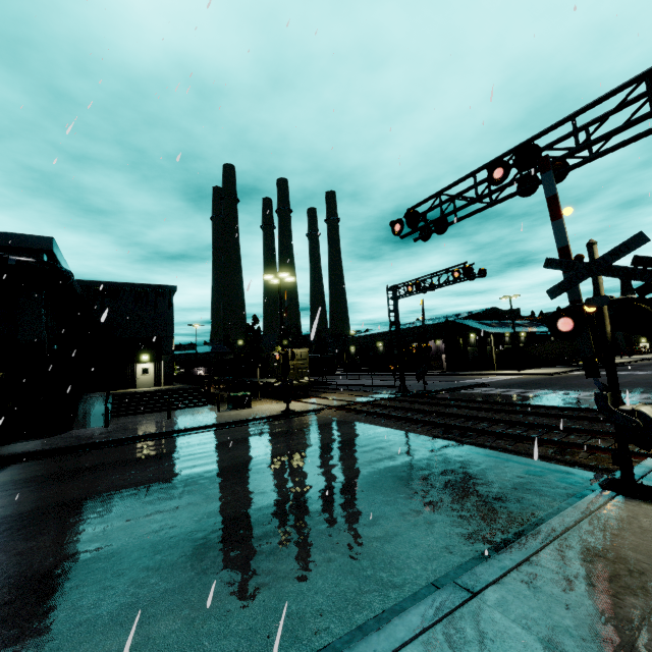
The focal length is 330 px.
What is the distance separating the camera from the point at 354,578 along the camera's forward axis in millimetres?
4875

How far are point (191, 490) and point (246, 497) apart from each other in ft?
5.97

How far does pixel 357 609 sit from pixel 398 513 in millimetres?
2752

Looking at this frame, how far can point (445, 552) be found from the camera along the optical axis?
535 centimetres

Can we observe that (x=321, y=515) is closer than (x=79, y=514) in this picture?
Yes

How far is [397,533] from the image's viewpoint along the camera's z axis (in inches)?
237

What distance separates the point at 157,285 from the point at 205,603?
49632 mm

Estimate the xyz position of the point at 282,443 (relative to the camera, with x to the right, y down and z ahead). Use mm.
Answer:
(-1773, 4819, 13352)

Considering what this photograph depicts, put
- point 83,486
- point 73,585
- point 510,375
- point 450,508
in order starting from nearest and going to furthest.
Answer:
1. point 73,585
2. point 450,508
3. point 83,486
4. point 510,375

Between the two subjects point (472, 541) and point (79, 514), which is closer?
point (472, 541)

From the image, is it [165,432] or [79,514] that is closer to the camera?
[79,514]

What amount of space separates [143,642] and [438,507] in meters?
5.48

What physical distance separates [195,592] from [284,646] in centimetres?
178

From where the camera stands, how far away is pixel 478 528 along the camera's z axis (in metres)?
6.03

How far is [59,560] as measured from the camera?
5.84 metres

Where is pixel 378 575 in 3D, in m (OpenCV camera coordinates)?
(0.79, 3.75, 4.91)

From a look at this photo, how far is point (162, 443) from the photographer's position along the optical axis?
14.8 metres

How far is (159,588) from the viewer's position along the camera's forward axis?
4.93m

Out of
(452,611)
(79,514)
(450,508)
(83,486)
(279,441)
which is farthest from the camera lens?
(279,441)

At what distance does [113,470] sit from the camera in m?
11.2

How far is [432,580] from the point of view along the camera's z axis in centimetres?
472

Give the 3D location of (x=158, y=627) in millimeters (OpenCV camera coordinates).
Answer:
(-2151, 3863, 4184)

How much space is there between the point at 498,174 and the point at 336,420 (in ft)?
44.0
